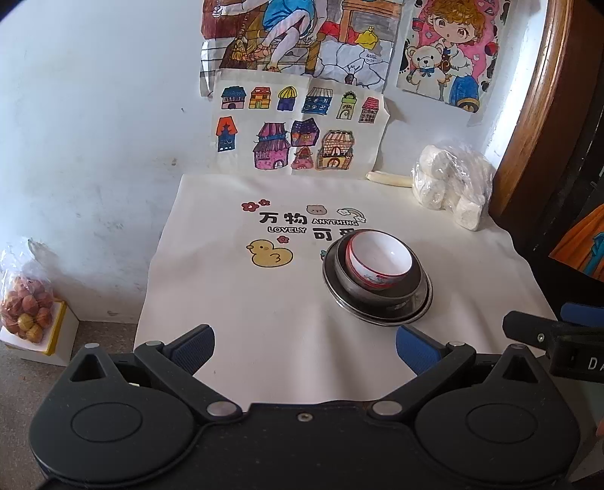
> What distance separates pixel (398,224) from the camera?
Somewhere near 53.8 centimeters.
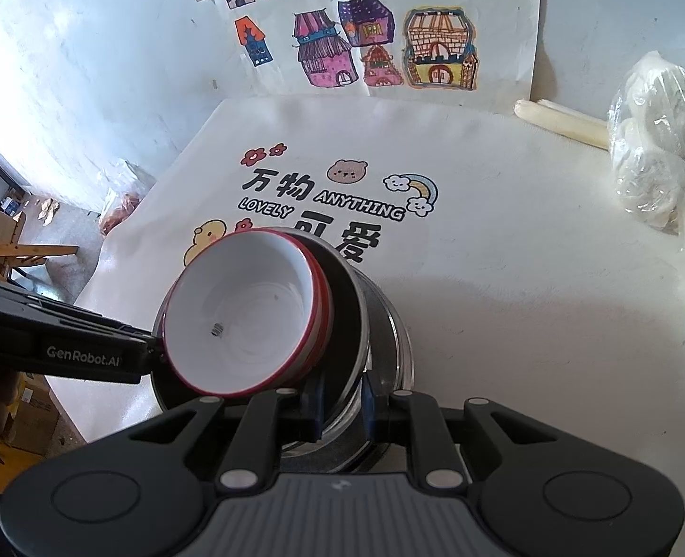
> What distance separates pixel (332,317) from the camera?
Somewhere near 14.4 centimeters.
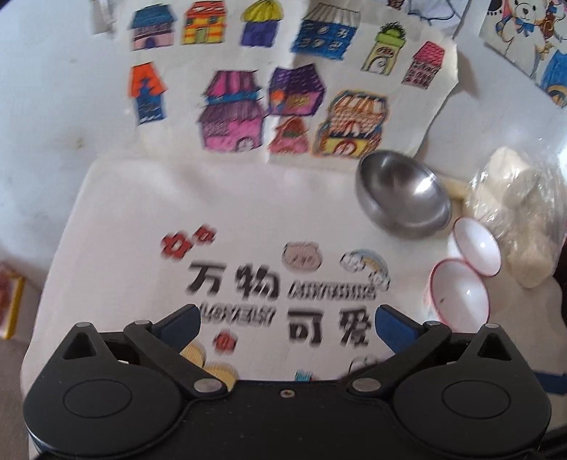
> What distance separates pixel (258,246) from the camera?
Somewhere near 26.9 centimeters.
